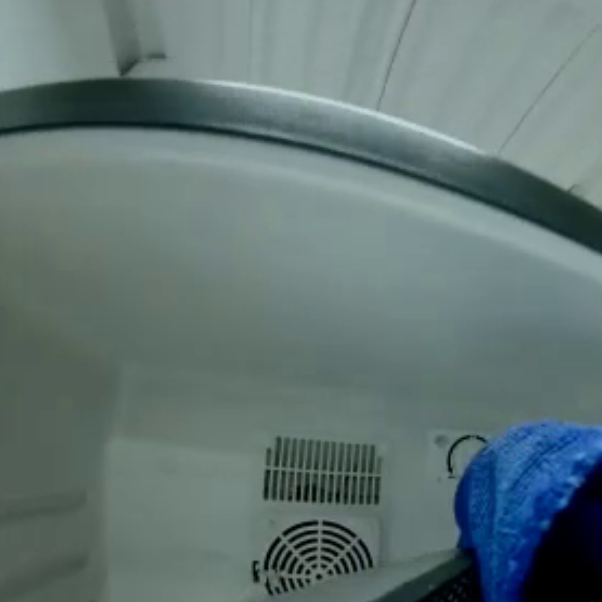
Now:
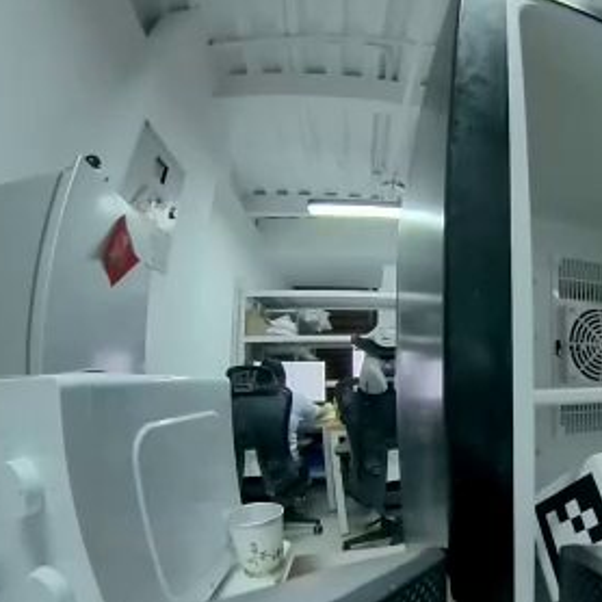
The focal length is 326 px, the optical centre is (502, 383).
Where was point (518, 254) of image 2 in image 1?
moved
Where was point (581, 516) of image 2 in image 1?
out of view
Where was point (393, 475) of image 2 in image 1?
hidden
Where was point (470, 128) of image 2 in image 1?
moved
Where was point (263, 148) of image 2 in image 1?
hidden
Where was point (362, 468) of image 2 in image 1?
hidden
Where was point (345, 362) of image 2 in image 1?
hidden
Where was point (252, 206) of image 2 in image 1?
hidden
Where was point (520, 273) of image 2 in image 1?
moved
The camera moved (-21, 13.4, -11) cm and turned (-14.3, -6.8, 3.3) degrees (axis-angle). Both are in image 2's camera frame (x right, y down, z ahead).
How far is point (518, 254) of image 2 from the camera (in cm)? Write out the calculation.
In image 1: it moved, so can't triangulate
Estimated depth: about 10.1 cm
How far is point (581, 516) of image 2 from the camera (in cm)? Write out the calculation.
In image 1: out of view, so can't triangulate
Estimated depth: about 16.2 cm
